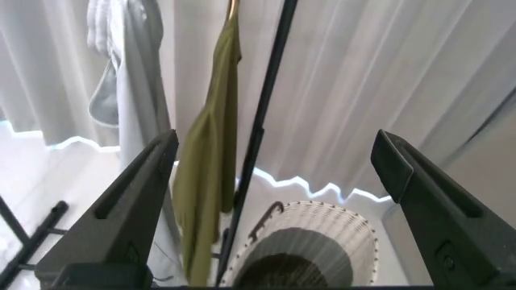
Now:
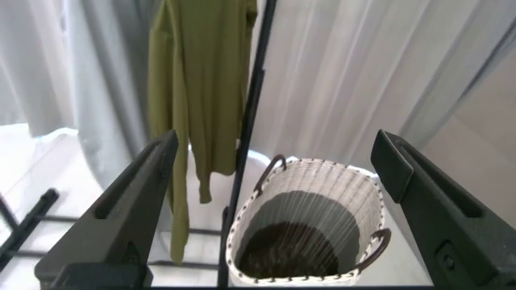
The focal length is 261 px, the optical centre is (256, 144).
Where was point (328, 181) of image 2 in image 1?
[326, 221]
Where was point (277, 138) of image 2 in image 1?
[282, 161]
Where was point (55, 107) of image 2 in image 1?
[69, 117]
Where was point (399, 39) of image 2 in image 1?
[413, 73]
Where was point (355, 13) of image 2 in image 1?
[368, 45]
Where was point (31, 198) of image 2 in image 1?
[41, 210]
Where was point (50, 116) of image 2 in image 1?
[64, 125]
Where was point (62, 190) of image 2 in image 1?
[72, 202]
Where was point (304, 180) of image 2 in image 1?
[302, 219]
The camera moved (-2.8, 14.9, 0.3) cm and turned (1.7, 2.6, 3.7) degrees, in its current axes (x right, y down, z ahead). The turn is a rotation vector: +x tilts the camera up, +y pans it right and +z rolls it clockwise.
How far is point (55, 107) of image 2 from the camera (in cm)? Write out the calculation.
Match in image 1: (69, 117)
Lens distortion: small
Corrected for the turn = (69, 117) rotated by (-1.7, -2.6, -3.7) degrees = (50, 137)
Shift in y = 137 - 107 = 30 px
Pixels from centre = 137 - 144 = -7 px
Depth = (focal length · move down - pixels from centre · move ahead) / shift = (261 · 14.9 - (-7) · 0.3) / 30 = (3888.9 - (-2.1)) / 30 = 3891 / 30 = 129.7 cm
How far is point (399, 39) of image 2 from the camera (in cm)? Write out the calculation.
Match in image 1: (413, 73)
Lens distortion: small
Corrected for the turn = (413, 73) rotated by (-1.7, -2.6, -3.7) degrees = (392, 74)
Shift in y = 74 - 39 = 35 px
Pixels from centre = 74 - 144 = -70 px
Depth = (focal length · move down - pixels from centre · move ahead) / shift = (261 · 14.9 - (-70) · 0.3) / 35 = (3888.9 - (-21)) / 35 = 3909.9 / 35 = 111.7 cm
